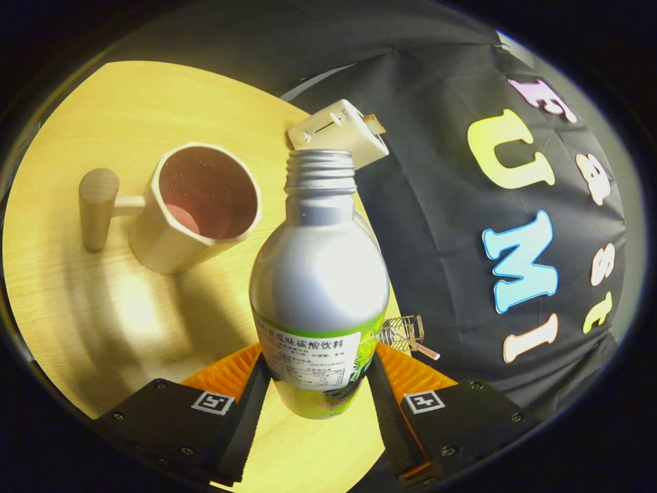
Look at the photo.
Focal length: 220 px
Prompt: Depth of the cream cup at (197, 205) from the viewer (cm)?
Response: about 20.1 cm

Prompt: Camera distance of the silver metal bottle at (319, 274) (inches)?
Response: about 3.1 in

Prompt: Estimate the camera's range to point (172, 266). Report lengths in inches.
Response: about 6.3 in

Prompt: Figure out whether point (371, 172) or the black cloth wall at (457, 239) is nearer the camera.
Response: the black cloth wall at (457, 239)

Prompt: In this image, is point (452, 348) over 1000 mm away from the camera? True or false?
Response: false

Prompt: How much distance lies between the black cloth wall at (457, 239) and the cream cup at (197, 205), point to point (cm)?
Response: about 69.5 cm

